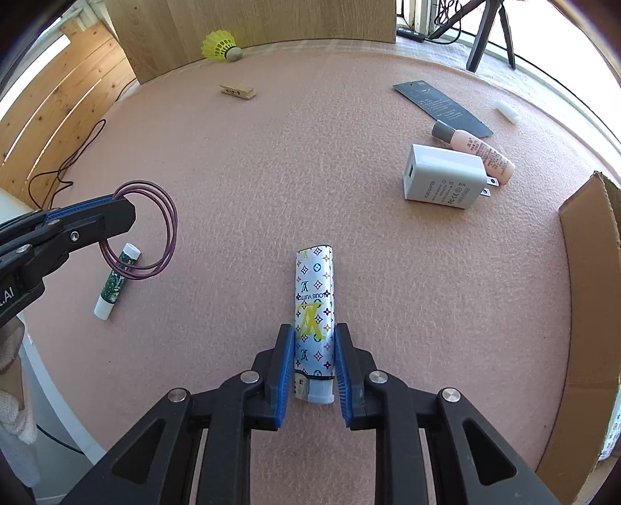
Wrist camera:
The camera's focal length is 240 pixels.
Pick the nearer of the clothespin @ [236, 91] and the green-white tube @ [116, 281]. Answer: the green-white tube
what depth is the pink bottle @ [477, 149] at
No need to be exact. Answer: 129 millimetres
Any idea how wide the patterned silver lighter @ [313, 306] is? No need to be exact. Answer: 21 millimetres
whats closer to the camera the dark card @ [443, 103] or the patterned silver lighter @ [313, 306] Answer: the patterned silver lighter
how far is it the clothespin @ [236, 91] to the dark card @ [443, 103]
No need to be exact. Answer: 213 millimetres
